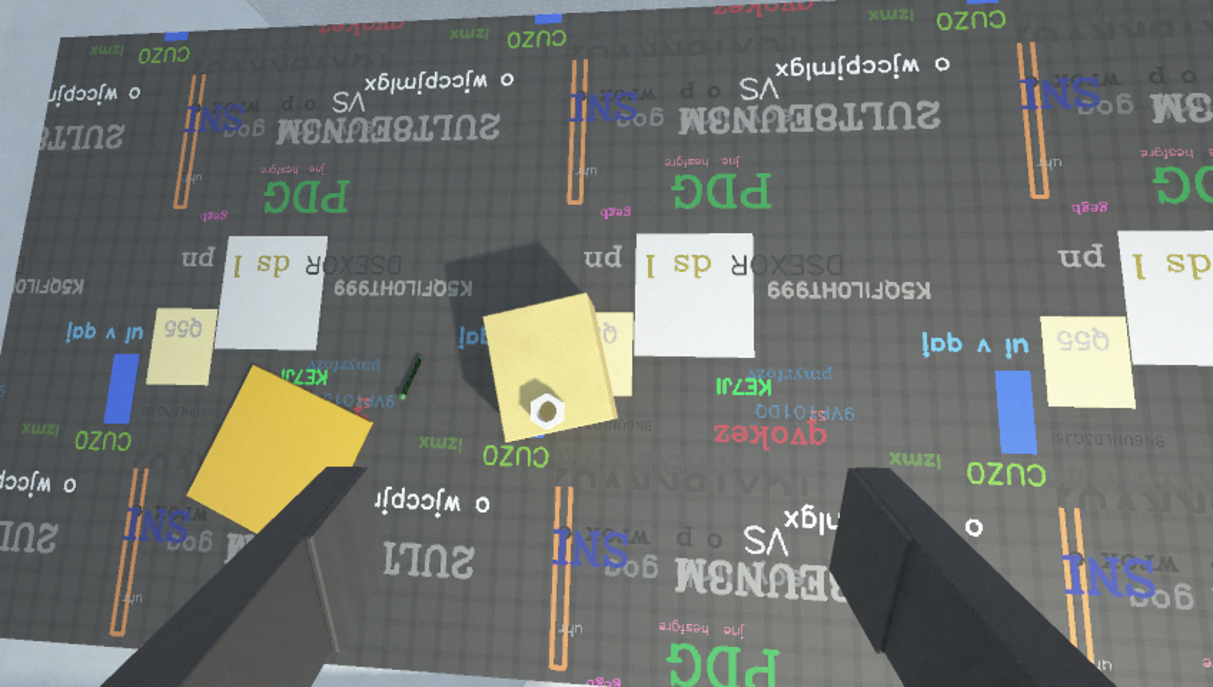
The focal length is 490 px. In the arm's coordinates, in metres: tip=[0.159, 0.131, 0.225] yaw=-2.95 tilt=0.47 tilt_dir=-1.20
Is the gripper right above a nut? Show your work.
Nut: pixel (537, 407)
Where the gripper would land: (639, 439)
Gap right in the picture ≈ -0.062 m
Gap up in the picture ≈ 0.022 m
Picture right, in the arm's axes = (cos(yaw), sin(yaw)) = (cos(-2.95), sin(-2.95)) = (-0.982, -0.190)
Picture up, in the arm's axes = (-sin(yaw), cos(yaw)) = (0.190, -0.982)
Move = gap right × picture right + gap up × picture up = -0.062 × (-0.982, -0.190) + 0.022 × (0.190, -0.982) = (0.065, -0.010) m
Target = tip + move = (0.159, 0.131) + (0.065, -0.010) = (0.224, 0.121) m
Distance to move = √(0.065² + (-0.010)²) = 0.066 m
Lined up (within 0.02 m)? 0.066 ≥ 0.02, so no
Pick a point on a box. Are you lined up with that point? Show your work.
Box: pixel (549, 365)
Where the gripper would land: (639, 439)
Gap right in the picture ≈ -0.056 m
Gap up in the picture ≈ 0.049 m
Picture right, in the arm's axes = (cos(yaw), sin(yaw)) = (cos(-2.95), sin(-2.95)) = (-0.982, -0.190)
Picture up, in the arm's axes = (-sin(yaw), cos(yaw)) = (0.190, -0.982)
Move = gap right × picture right + gap up × picture up = -0.056 × (-0.982, -0.190) + 0.049 × (0.190, -0.982) = (0.064, -0.037) m
Target = tip + move = (0.159, 0.131) + (0.064, -0.037) = (0.223, 0.094) m
Distance to move = √(0.064² + (-0.037)²) = 0.074 m
Lined up (within 0.02 m)? 0.074 ≥ 0.02, so no
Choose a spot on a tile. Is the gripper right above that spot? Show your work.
Tile: pixel (273, 448)
Where the gripper would land: (639, 439)
Gap right in the picture ≈ -0.276 m
Gap up in the picture ≈ -0.010 m
Picture right, in the arm's axes = (cos(yaw), sin(yaw)) = (cos(-2.95), sin(-2.95)) = (-0.982, -0.190)
Picture up, in the arm's axes = (-sin(yaw), cos(yaw)) = (0.190, -0.982)
Move = gap right × picture right + gap up × picture up = -0.276 × (-0.982, -0.190) + (-0.010) × (0.190, -0.982) = (0.269, 0.062) m
Target = tip + move = (0.159, 0.131) + (0.269, 0.062) = (0.428, 0.193) m
Distance to move = √(0.269² + 0.062²) = 0.276 m
Lined up (within 0.02 m)? 0.276 ≥ 0.02, so no
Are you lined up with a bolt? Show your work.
Bolt: pixel (409, 379)
Where the gripper would land: (639, 439)
Gap right in the picture ≈ -0.172 m
Gap up in the picture ≈ 0.043 m
Picture right, in the arm's axes = (cos(yaw), sin(yaw)) = (cos(-2.95), sin(-2.95)) = (-0.982, -0.190)
Picture up, in the arm's axes = (-sin(yaw), cos(yaw)) = (0.190, -0.982)
Move = gap right × picture right + gap up × picture up = -0.172 × (-0.982, -0.190) + 0.043 × (0.190, -0.982) = (0.177, -0.010) m
Target = tip + move = (0.159, 0.131) + (0.177, -0.010) = (0.336, 0.121) m
Distance to move = √(0.177² + (-0.010)²) = 0.177 m
Lined up (within 0.02 m)? 0.177 ≥ 0.02, so no
